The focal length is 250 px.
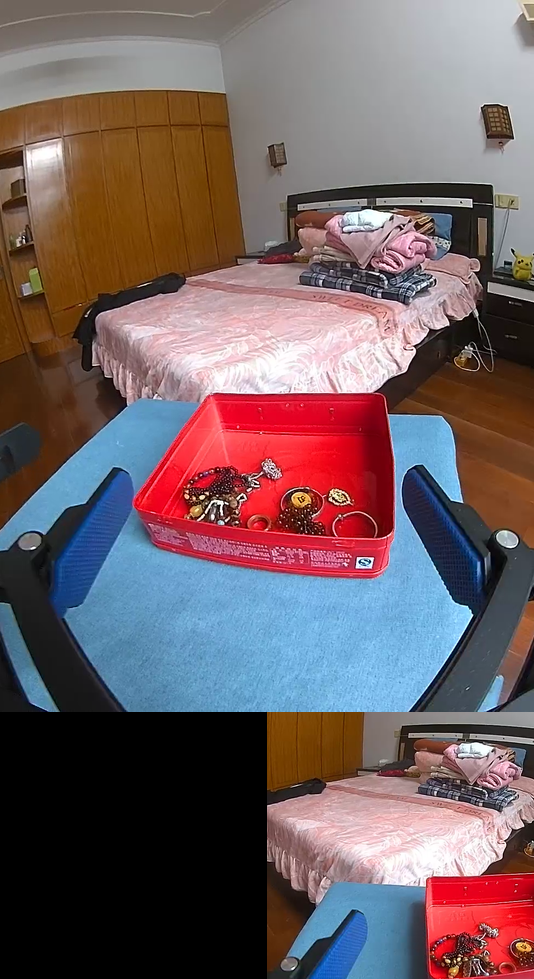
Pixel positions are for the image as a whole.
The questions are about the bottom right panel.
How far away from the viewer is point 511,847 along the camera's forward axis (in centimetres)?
161.7

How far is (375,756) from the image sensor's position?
3.491 meters

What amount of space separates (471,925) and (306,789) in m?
1.672

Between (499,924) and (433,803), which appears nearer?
(499,924)

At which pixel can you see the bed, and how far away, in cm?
(384, 831), 98.9 cm

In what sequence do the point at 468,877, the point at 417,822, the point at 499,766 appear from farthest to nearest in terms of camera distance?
the point at 499,766 → the point at 417,822 → the point at 468,877

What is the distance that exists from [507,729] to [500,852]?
1528 mm

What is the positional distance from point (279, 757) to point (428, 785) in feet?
7.151

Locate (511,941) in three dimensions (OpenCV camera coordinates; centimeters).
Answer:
(17.2, 15.8, 35.4)

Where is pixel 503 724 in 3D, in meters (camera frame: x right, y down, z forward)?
(0.968, -1.237, 2.145)

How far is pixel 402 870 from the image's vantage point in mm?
789

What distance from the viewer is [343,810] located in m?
1.271

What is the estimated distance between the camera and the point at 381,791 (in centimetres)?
172.5

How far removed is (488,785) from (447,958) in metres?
1.179

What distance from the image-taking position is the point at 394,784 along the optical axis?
6.413ft

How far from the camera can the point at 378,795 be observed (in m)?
1.603

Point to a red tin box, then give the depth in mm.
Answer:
(502, 904), 447 mm

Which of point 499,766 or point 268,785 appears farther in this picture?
point 268,785

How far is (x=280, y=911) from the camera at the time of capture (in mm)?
1329
